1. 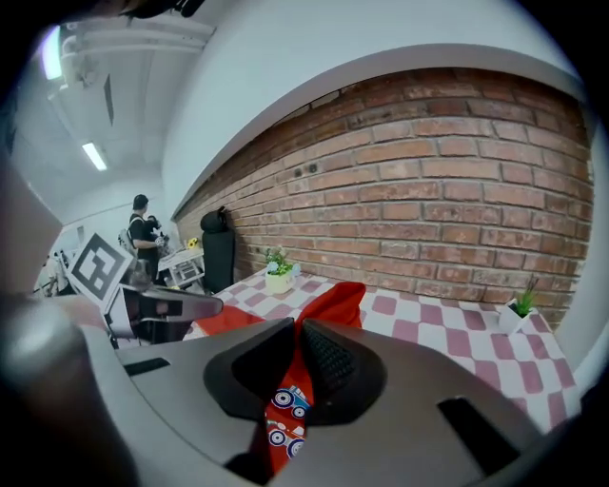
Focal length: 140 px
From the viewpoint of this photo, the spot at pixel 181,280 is 128.3 centimetres away.
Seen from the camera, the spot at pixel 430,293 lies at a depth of 35.0 centimetres.
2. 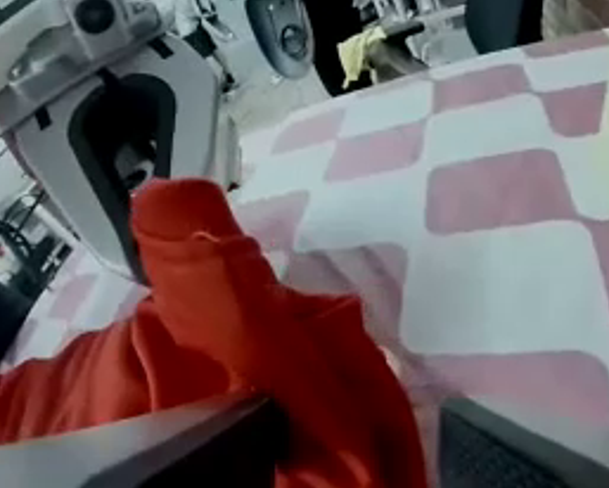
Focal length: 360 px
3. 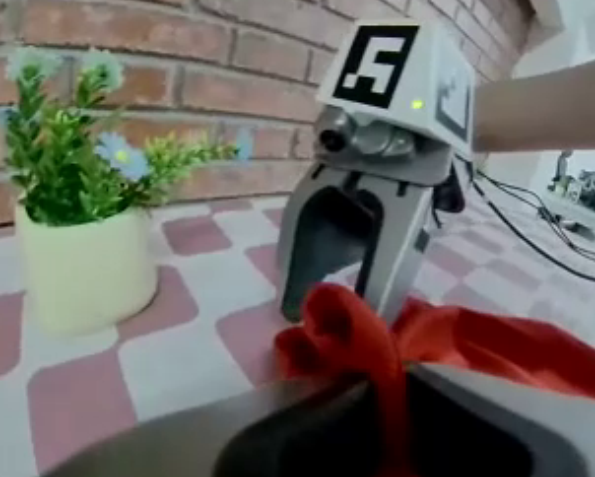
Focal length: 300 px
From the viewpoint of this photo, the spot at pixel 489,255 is 40.9 centimetres away.
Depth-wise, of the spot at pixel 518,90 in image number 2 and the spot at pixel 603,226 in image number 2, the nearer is the spot at pixel 603,226 in image number 2.
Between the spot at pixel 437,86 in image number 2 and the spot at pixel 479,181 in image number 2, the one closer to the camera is the spot at pixel 479,181 in image number 2.
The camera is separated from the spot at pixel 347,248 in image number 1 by 49.8 centimetres.
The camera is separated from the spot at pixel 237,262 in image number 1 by 111.4 centimetres.
